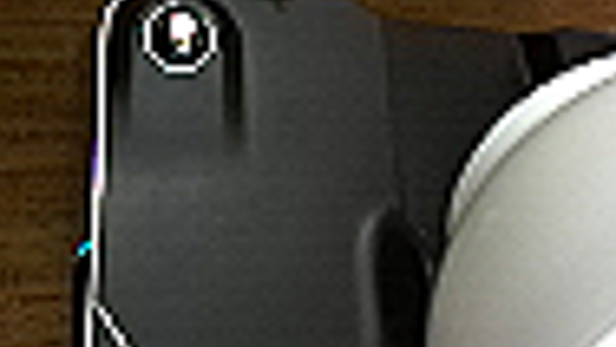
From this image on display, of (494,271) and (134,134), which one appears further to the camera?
(134,134)

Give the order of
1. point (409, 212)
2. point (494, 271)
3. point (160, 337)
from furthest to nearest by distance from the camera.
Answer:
point (409, 212) > point (160, 337) > point (494, 271)

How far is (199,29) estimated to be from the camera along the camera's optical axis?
17.83 inches

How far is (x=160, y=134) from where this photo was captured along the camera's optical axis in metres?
0.44

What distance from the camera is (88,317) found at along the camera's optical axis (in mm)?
402

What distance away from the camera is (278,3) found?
0.50m

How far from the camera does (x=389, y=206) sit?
467 millimetres

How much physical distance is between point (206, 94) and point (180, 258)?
0.12 metres

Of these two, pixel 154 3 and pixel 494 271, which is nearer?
pixel 494 271

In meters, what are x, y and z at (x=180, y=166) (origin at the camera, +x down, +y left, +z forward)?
(-0.005, 0.092, 0.439)

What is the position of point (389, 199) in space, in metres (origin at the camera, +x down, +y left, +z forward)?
(0.021, -0.065, 0.469)

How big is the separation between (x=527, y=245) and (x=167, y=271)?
0.32 metres

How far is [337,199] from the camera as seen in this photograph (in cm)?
45.8

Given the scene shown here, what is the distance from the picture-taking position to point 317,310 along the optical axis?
430mm

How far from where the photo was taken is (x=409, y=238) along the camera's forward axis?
0.46 m

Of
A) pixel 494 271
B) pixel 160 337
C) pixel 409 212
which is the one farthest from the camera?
pixel 409 212

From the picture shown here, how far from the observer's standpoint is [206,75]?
0.46 metres

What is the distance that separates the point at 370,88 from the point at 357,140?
1.96 inches

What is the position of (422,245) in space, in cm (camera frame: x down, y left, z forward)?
(5.6, -9.0, 46.2)

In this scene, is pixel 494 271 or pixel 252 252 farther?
pixel 252 252

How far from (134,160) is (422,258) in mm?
223

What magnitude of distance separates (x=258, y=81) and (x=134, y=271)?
0.17 meters
